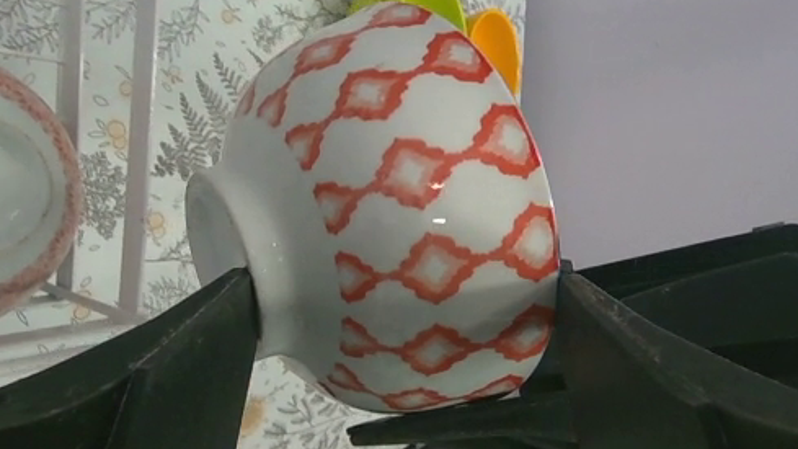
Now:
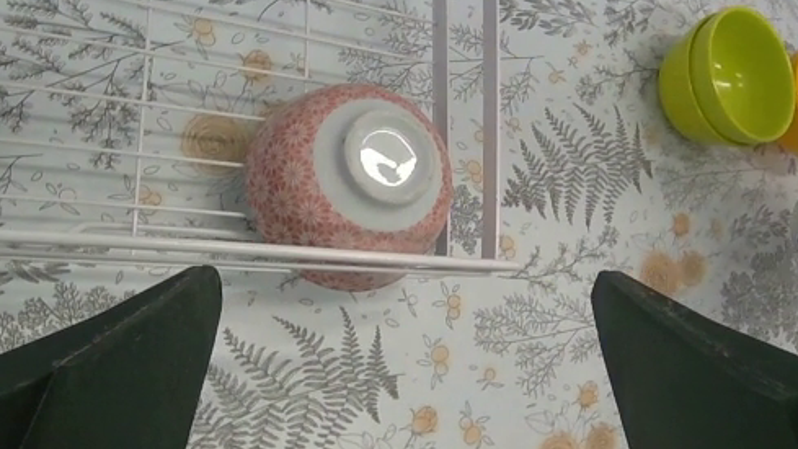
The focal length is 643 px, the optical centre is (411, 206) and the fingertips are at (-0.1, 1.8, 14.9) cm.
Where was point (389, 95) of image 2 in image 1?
out of view
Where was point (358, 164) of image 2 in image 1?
out of view
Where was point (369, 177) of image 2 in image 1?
out of view
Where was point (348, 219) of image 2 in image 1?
out of view
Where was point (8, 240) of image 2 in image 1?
out of view
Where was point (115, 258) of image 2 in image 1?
out of view
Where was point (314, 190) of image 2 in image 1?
out of view
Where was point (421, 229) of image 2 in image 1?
[31, 274]
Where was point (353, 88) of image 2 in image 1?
out of view
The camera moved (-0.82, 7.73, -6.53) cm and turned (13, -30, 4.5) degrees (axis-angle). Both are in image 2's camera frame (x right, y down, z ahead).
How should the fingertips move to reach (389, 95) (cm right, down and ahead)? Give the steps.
Match in image 1: out of view, so can't triangulate
Estimated depth ≈ 33.9 cm
Right of the camera = (x − centre x) × depth ÷ focal length = (389 − 411) × 33.9 ÷ 643 = -1.2 cm
Down from the camera = (y − centre y) × depth ÷ focal length = (95 − 206) × 33.9 ÷ 643 = -5.9 cm
Offset = (right, down, depth) − fingertips = (-1.2, -5.9, 33.9) − (-0.1, 1.8, 14.9) = (-1.1, -7.7, 19.0) cm
Between the fingers? no
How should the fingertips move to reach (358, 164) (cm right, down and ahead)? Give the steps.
Match in image 1: out of view, so can't triangulate
Estimated depth ≈ 30.1 cm
Right of the camera = (x − centre x) × depth ÷ focal length = (358 − 411) × 30.1 ÷ 643 = -2.5 cm
Down from the camera = (y − centre y) × depth ÷ focal length = (164 − 206) × 30.1 ÷ 643 = -2.0 cm
Offset = (right, down, depth) − fingertips = (-2.5, -2.0, 30.1) − (-0.1, 1.8, 14.9) = (-2.4, -3.8, 15.2) cm
Between the fingers? no
